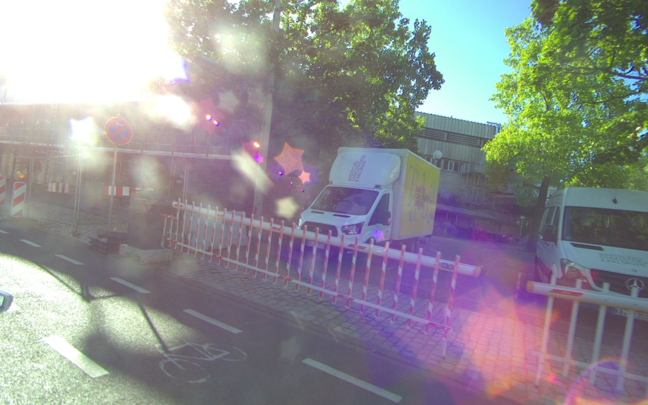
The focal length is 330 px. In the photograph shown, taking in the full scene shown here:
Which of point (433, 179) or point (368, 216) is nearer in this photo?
point (368, 216)

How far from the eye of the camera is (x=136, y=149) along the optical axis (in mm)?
20431

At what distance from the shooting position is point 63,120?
943 inches

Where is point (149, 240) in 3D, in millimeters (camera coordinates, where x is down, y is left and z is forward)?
(578, 3678, 6957)

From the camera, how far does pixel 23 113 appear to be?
2659cm

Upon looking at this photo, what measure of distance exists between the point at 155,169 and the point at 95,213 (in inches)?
227

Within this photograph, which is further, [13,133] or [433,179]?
[13,133]

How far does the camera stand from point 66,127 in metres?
23.9

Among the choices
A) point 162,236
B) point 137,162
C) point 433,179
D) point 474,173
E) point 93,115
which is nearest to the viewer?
point 162,236

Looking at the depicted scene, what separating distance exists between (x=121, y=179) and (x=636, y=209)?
2389cm

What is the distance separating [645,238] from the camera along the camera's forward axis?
6889mm

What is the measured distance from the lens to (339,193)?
33.9 ft

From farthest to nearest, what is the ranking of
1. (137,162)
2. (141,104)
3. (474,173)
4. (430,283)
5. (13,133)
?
(474,173), (13,133), (137,162), (141,104), (430,283)

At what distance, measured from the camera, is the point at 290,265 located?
27.7 feet

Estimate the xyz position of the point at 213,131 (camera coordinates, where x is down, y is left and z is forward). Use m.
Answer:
(-3.37, 4.88, 14.50)

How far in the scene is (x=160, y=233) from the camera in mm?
7131

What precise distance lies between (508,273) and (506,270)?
0.63 meters

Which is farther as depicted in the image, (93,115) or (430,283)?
(93,115)

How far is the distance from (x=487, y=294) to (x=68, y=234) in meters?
10.9

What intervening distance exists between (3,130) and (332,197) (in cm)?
3302

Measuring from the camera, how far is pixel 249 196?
1341cm

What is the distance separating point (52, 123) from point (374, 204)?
24015 mm

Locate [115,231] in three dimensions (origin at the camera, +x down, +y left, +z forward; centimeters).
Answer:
(60, 662, 1049)
